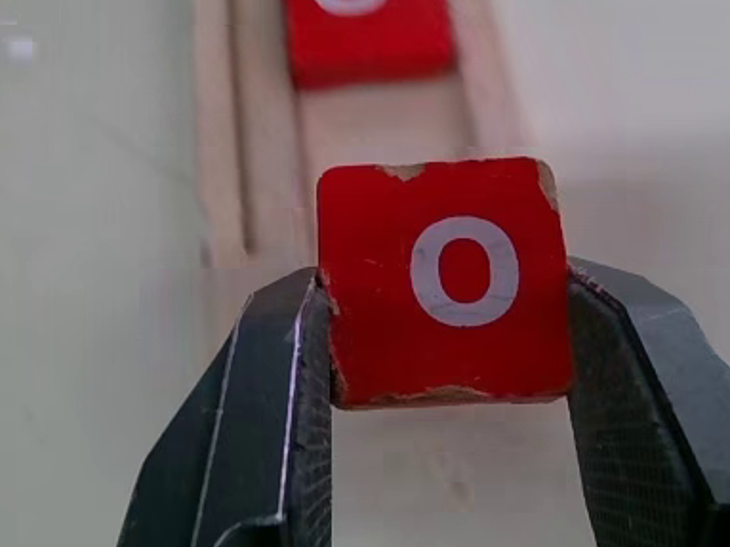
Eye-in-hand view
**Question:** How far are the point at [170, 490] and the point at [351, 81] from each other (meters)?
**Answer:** Just about 0.102 meters.

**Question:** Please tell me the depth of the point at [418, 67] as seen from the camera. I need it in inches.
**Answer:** Roughly 5.8 inches.

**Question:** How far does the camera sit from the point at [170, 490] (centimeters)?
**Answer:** About 6.3 centimeters.

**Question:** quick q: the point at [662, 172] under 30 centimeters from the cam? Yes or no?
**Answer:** Yes

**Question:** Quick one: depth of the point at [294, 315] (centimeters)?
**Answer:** Depth: 8.3 centimeters.

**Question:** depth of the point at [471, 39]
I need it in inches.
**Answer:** 5.9 inches or so.

